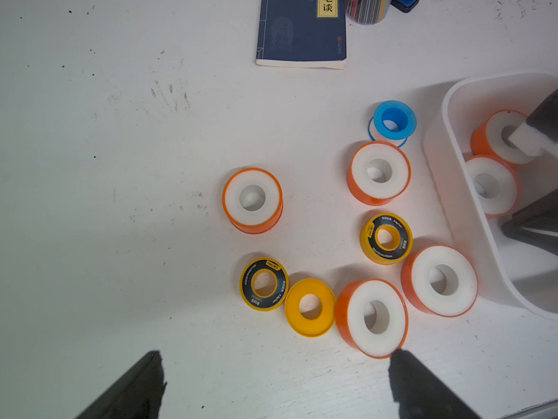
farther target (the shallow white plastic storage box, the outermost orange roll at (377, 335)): the shallow white plastic storage box
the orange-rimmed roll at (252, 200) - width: 0.069 m
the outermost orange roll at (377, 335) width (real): 0.075 m
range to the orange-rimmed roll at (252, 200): 0.316 m
